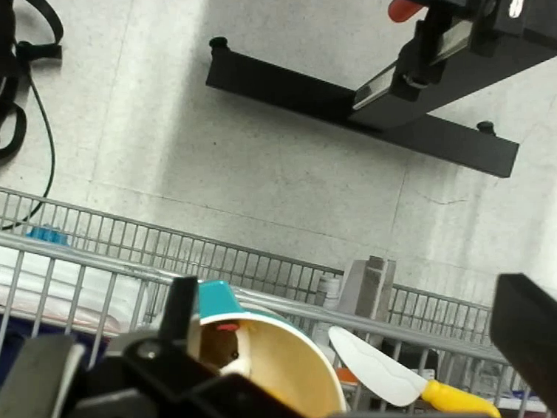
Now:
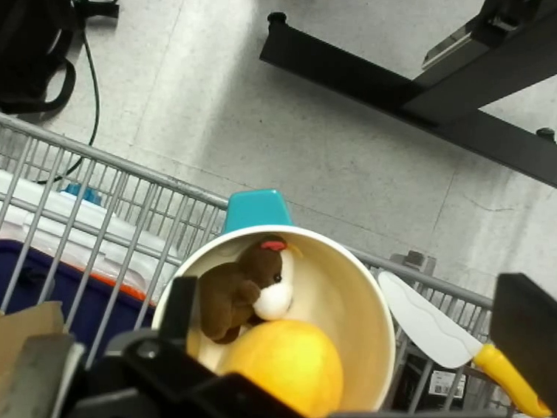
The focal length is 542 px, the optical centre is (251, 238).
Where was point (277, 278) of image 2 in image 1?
[234, 356]
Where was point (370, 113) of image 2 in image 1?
[319, 124]
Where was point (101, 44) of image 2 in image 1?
[48, 85]
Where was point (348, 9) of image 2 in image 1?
[286, 25]
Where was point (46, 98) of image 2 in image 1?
[0, 145]
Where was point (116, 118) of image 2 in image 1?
[72, 156]
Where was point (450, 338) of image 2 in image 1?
[397, 379]
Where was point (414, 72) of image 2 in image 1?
[355, 80]
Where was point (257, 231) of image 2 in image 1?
[209, 321]
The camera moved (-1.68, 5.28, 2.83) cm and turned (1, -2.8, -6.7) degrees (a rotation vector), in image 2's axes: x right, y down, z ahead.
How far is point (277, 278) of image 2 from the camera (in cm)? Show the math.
Same point in image 1: (234, 356)
Lens distortion: small
Without the rotation = (234, 356) rotated by (-1, 2.8, 6.7) degrees = (246, 365)
Shift in y = 365 - 278 = 87 px
Pixels from centre = 365 - 238 = 127 px
Depth = (focal length * move down - pixels from centre * move ahead) / shift = (542 * 5.28 - 127 * 2.83) / 87 = (2861.76 - 359.41) / 87 = 2502.35 / 87 = 28.8 cm
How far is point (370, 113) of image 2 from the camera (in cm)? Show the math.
Same point in image 1: (319, 124)
Lens distortion: small
Without the rotation = (319, 124) rotated by (-1, 2.8, 6.7) degrees = (358, 143)
Shift in y = 143 - 113 = 30 px
Pixels from centre = 143 - 238 = -95 px
Depth = (focal length * move down - pixels from centre * move ahead) / shift = (542 * 5.28 - (-95) * 2.83) / 30 = (2861.76 - (-268.85)) / 30 = 3130.61 / 30 = 104.4 cm
